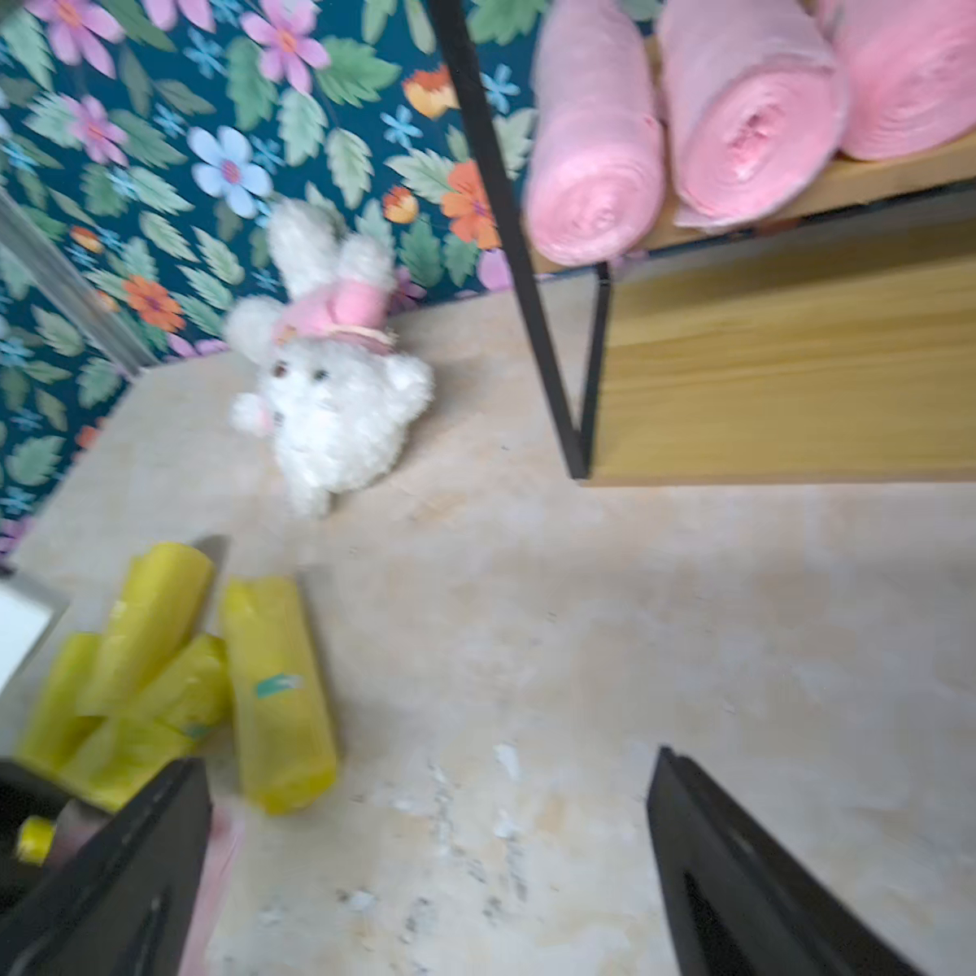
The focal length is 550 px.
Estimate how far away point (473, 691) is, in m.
0.323
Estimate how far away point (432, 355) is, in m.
0.539
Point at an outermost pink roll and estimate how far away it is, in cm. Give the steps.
Position in the image: (596, 164)
Edge pixels: (537, 132), (661, 132)
Span in pixels = 661 − 537 = 124 px
Actual span ≈ 4.6 cm
Distance = focal length × actual span ÷ span in pixels = 550 × 4.6 ÷ 124 = 20.4 cm
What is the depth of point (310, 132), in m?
0.531
